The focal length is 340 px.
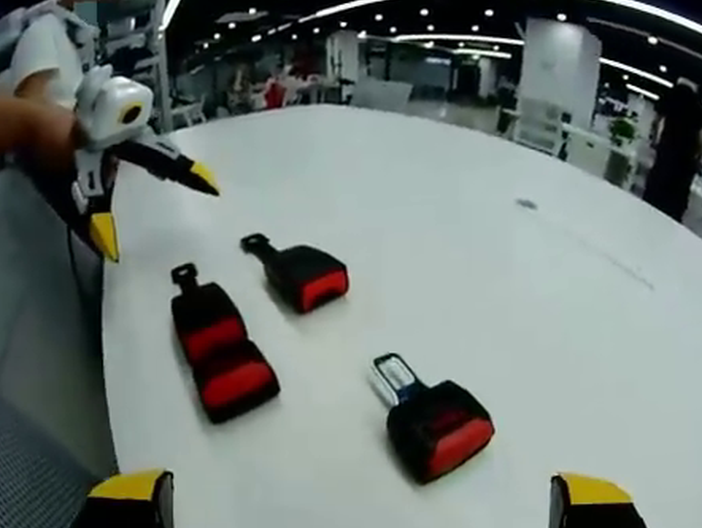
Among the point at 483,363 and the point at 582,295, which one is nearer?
the point at 483,363

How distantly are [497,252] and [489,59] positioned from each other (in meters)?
5.533

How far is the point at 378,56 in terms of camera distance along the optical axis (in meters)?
4.915

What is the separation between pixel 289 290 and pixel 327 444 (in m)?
0.132

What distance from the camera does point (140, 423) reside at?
0.183 meters

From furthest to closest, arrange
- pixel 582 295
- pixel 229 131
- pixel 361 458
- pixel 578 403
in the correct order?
pixel 229 131 > pixel 582 295 > pixel 578 403 > pixel 361 458

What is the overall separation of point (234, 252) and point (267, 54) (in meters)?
5.713

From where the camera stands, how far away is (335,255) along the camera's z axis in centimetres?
36.7

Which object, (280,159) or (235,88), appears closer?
(280,159)

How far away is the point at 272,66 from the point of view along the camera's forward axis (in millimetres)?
4773

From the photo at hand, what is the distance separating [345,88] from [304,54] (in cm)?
115.4

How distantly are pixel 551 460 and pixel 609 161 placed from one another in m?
3.202

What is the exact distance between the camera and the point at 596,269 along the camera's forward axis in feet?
1.211

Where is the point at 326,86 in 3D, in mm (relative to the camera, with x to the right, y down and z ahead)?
(-346, -2621, 4484)

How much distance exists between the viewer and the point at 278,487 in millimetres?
156

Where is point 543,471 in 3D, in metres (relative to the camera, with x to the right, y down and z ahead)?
(0.124, 0.125, 0.158)

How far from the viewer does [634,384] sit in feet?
0.689

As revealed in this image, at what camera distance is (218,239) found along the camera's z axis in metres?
0.405

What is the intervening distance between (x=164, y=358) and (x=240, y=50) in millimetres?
5993

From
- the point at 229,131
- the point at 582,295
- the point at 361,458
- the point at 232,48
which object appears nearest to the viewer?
the point at 361,458

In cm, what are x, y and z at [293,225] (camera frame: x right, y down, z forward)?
(-7.4, -5.1, 43.1)

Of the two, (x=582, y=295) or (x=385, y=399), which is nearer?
(x=385, y=399)

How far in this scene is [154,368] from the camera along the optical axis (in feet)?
0.746
